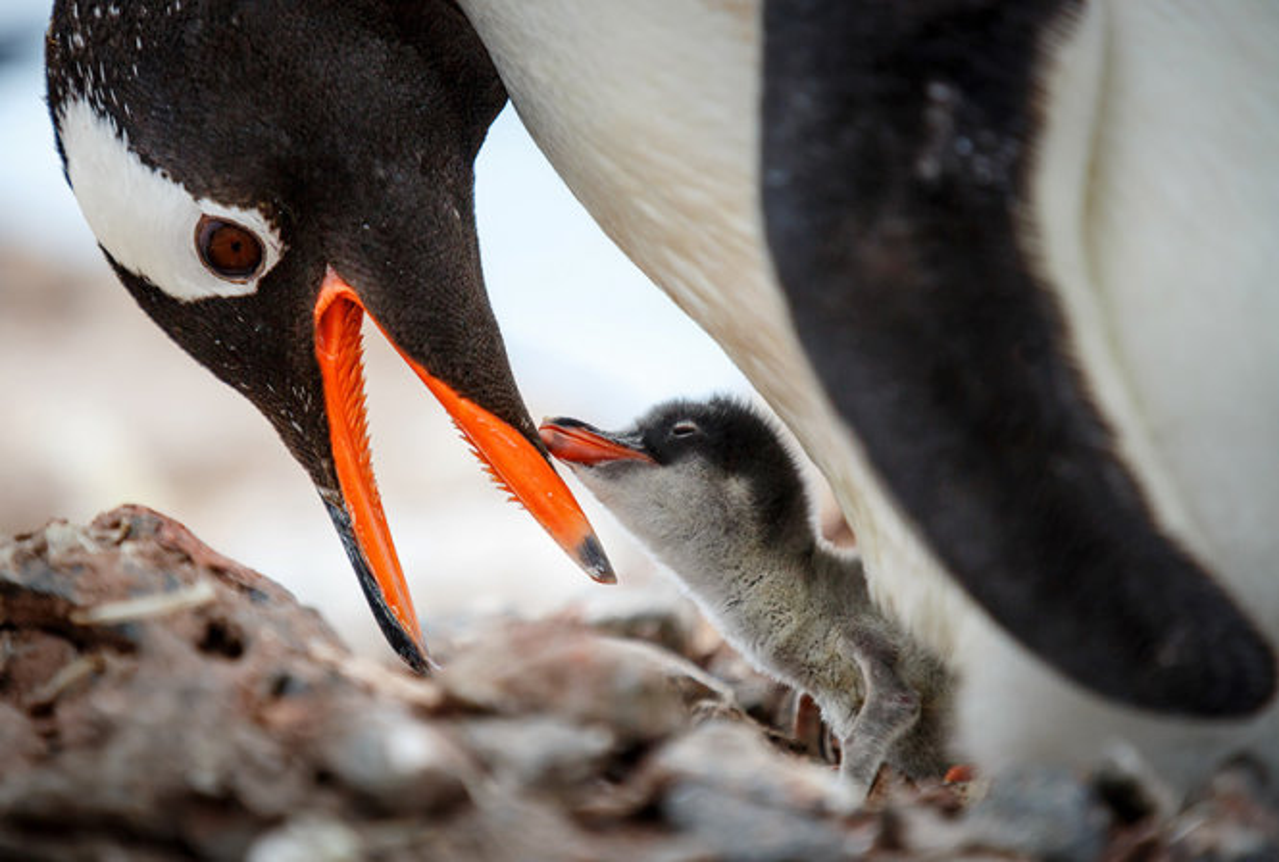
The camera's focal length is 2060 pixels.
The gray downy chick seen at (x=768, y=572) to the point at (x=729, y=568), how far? 1.0 cm
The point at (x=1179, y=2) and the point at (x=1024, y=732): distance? 14.4 cm
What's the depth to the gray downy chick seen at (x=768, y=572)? 51.4 cm
